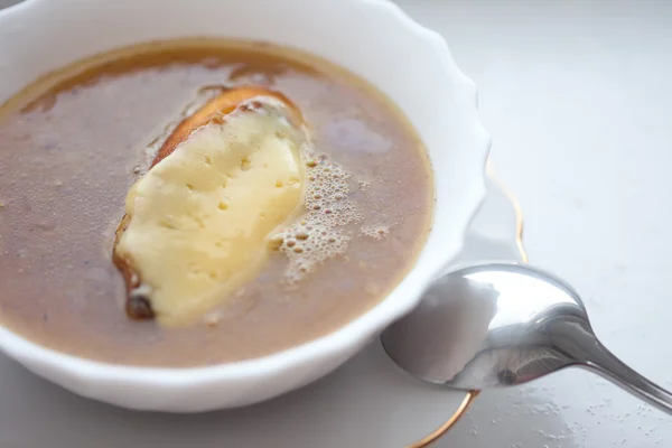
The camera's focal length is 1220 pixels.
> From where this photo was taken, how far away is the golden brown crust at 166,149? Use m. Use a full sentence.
Relative to the camera, the golden brown crust at 166,149 sits at a depth of 0.313 metres.
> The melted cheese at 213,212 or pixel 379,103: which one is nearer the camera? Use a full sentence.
Comparing the melted cheese at 213,212 and pixel 379,103, the smaller distance from the camera belongs to the melted cheese at 213,212.
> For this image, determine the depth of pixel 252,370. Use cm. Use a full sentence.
In this image, the depth of pixel 252,370 is roughly 25.7 centimetres.
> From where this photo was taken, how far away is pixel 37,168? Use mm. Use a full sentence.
The estimated depth of pixel 37,168 from the camera is 313 millimetres.
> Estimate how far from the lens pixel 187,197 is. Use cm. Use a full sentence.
Pixel 187,197 lies at roughly 29.4 centimetres from the camera.
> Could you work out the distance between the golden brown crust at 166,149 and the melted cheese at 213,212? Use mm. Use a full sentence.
The estimated distance from the melted cheese at 213,212 to the golden brown crust at 166,149 is 28 millimetres.
